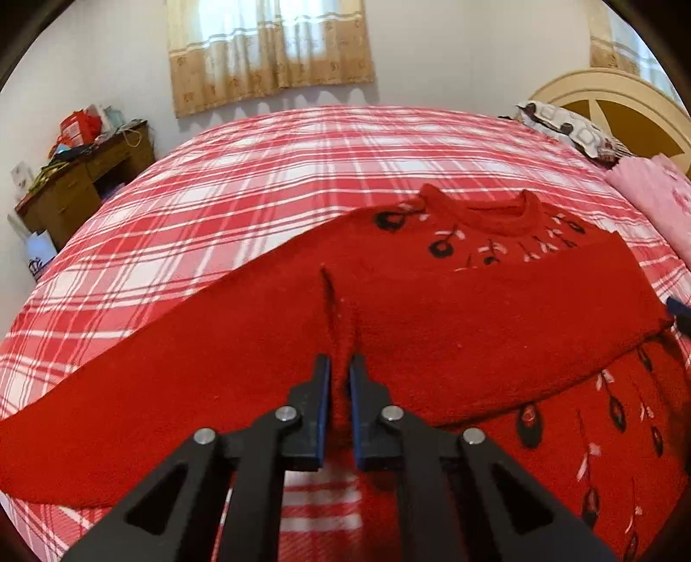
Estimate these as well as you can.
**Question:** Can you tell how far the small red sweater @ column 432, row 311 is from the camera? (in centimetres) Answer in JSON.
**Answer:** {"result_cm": 15.4}

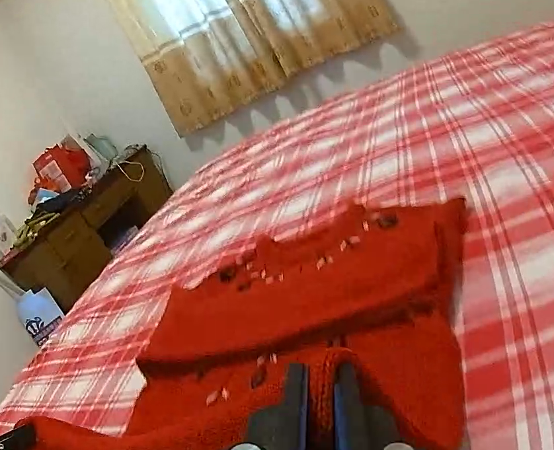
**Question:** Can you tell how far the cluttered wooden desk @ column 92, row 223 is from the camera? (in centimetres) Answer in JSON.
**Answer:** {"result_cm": 215.2}

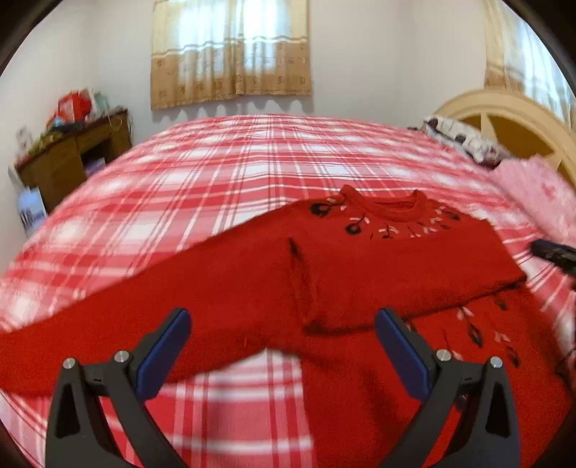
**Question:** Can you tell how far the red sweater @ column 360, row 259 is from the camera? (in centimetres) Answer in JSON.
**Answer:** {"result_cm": 22.7}

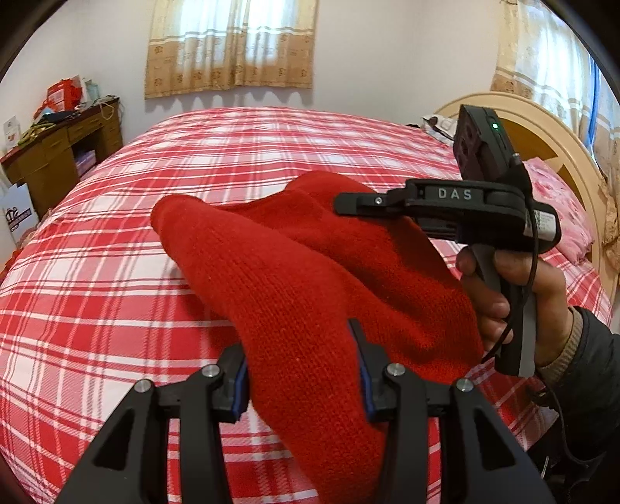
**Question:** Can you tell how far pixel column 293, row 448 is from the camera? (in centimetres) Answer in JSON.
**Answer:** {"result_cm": 7.8}

